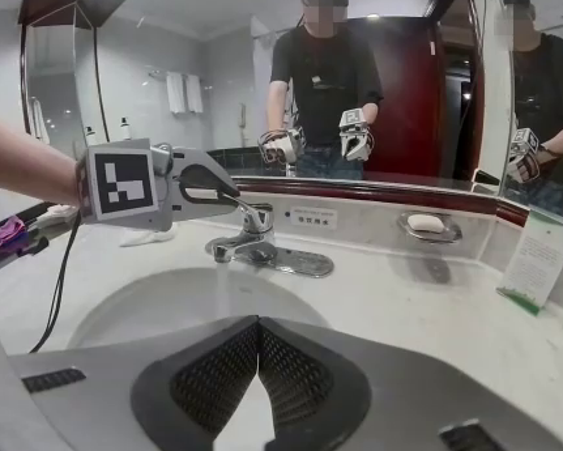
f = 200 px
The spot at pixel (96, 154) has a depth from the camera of 11 centimetres.
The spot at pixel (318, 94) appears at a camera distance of 83 centimetres.
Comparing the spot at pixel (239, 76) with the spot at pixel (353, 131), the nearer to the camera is the spot at pixel (353, 131).
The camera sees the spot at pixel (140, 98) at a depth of 107 centimetres.
